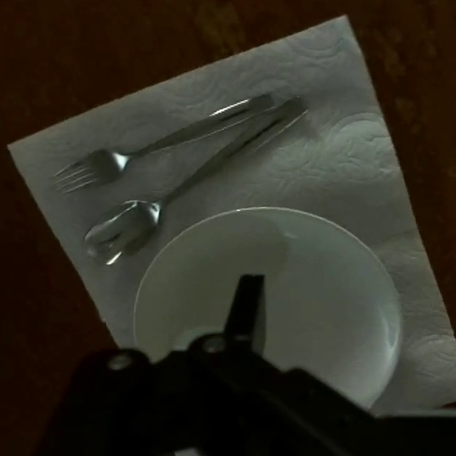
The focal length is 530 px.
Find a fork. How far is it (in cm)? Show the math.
Position in the image: (98, 167)
Endpoints: (52, 183), (271, 108)
Size in pixels = √((271 − 52)² + (183 − 108)²) = 231 px
Physical size ≈ 18.1 cm
Depth = focal length × physical size / size in pixels = 530 × 18.1 / 231 = 41.5 cm
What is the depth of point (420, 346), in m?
0.461
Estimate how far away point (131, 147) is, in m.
0.404
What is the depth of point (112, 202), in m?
0.416
